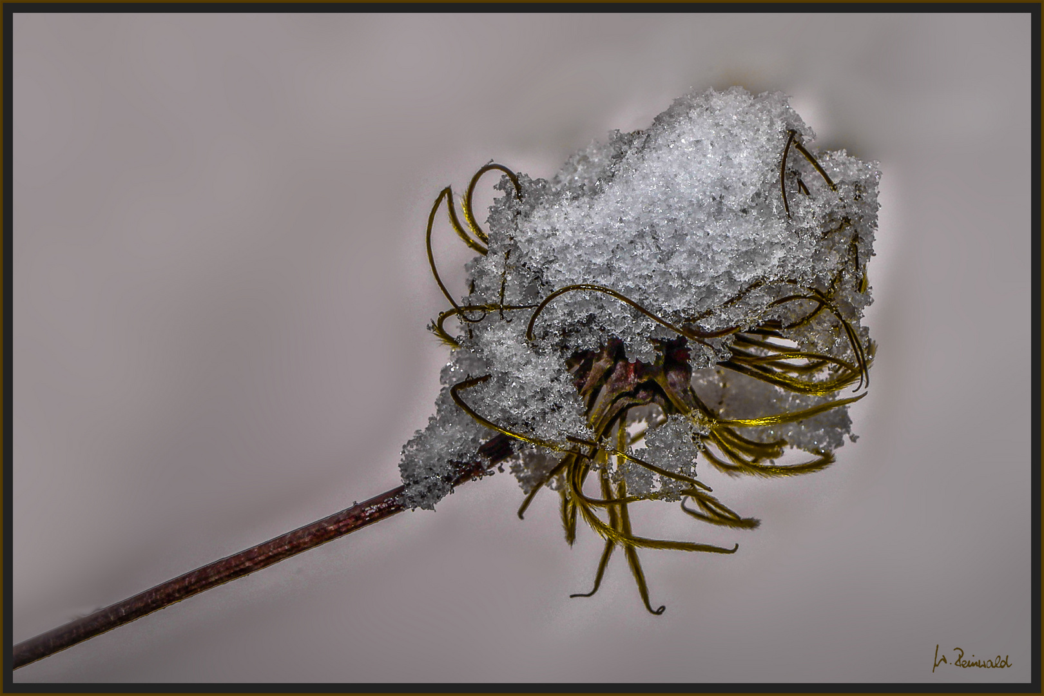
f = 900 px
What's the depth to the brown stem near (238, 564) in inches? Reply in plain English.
Its depth is about 2.6 inches.
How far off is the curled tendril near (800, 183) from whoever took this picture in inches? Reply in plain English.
It's about 2.3 inches away.
